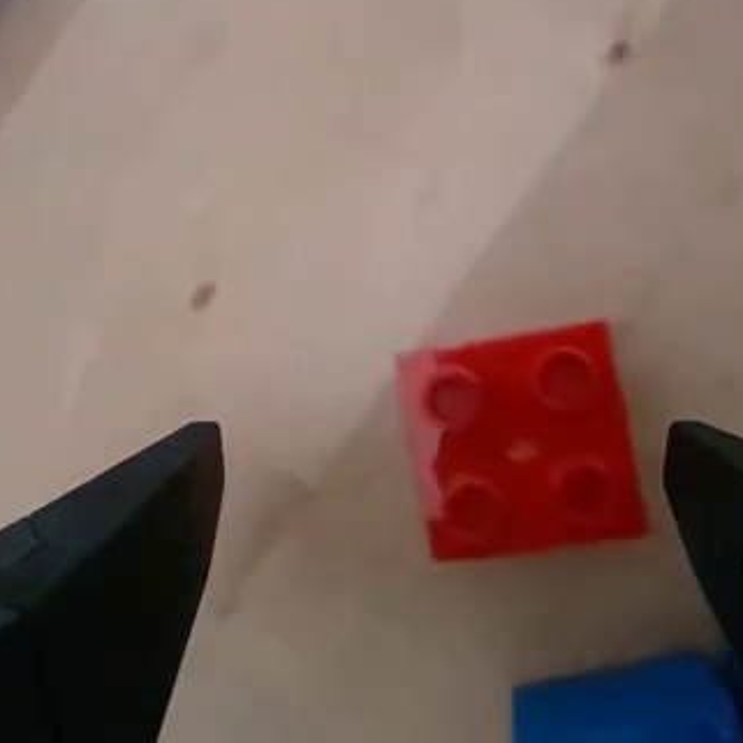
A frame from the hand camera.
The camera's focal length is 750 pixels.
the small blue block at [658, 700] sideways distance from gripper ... right: 3.4 cm
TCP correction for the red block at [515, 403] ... right: 1.1 cm; up: 0.8 cm
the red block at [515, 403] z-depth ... 11.1 cm
